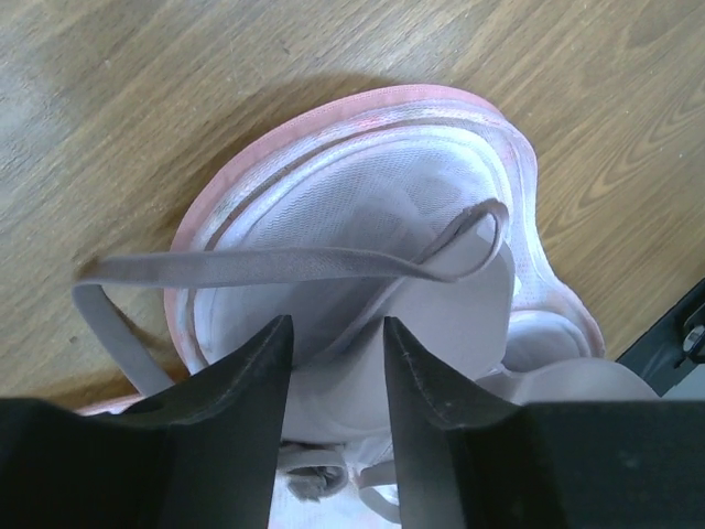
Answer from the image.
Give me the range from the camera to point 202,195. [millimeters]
140 mm
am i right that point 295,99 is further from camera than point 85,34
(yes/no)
yes
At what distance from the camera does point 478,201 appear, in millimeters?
190 mm
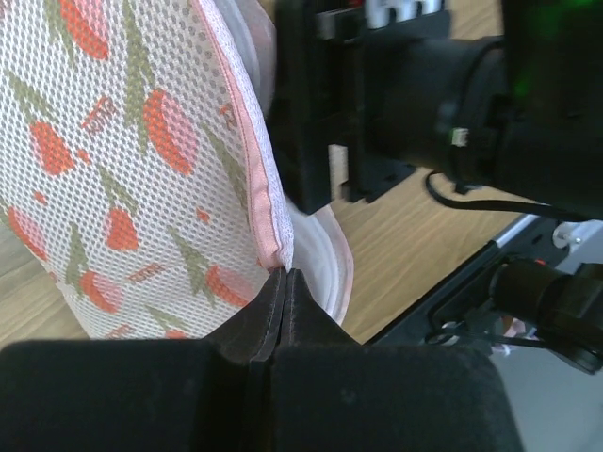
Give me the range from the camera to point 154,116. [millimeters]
166 mm
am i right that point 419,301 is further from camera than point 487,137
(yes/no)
yes
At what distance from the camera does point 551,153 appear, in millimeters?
119 mm
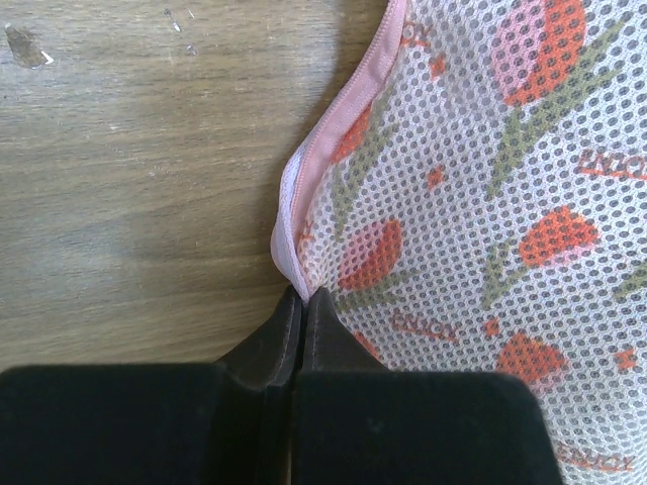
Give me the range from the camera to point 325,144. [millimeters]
133 mm
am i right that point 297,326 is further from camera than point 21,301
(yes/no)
no
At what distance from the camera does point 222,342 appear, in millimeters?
156 mm
